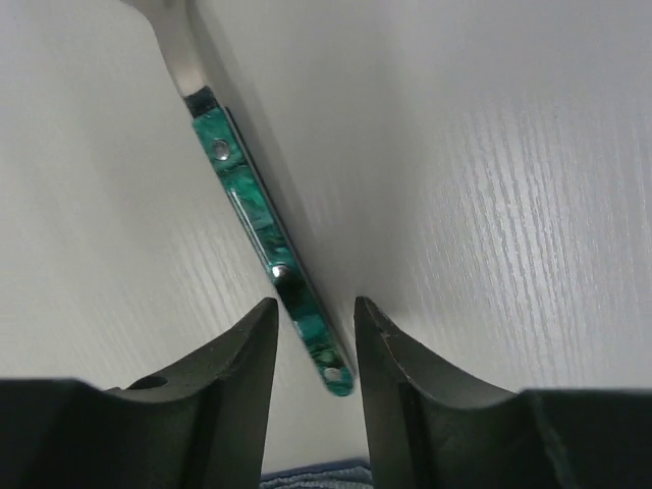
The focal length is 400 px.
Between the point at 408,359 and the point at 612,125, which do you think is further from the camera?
the point at 612,125

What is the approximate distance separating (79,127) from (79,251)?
2.01 inches

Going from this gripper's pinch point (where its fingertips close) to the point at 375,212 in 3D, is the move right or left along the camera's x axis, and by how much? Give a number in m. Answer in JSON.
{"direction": "right", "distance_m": 0.021}

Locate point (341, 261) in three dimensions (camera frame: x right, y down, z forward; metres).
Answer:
(0.006, 0.005, 0.146)

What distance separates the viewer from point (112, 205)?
0.509ft

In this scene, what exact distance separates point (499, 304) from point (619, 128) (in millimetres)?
65

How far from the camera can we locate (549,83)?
0.377ft

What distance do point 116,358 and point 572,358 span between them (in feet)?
0.621

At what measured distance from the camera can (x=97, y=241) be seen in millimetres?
162

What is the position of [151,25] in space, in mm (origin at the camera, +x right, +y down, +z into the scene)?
(-57, -73, 130)

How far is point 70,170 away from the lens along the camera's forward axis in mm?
153

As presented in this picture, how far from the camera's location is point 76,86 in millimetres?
141

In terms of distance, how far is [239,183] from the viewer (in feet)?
0.445

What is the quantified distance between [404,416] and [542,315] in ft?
0.323

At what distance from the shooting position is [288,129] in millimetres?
133

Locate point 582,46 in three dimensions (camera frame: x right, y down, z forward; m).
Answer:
(0.072, -0.057, 0.111)

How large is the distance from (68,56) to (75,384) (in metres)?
0.147

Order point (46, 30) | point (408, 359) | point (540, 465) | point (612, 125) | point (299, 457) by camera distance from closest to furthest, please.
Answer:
1. point (540, 465)
2. point (408, 359)
3. point (612, 125)
4. point (46, 30)
5. point (299, 457)

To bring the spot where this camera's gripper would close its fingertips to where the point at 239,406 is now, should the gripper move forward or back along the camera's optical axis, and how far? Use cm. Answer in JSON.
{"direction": "back", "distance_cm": 7.1}

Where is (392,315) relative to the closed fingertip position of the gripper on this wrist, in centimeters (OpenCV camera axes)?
(2.9, 0.5, 0.0)

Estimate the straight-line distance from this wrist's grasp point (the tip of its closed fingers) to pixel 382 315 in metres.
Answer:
0.035

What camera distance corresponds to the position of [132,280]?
0.165 m

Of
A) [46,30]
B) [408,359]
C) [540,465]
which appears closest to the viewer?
[540,465]

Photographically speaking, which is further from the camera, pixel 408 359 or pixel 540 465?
pixel 408 359

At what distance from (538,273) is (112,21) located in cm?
16.6

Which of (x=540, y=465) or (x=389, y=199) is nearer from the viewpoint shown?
(x=540, y=465)

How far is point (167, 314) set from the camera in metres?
0.168
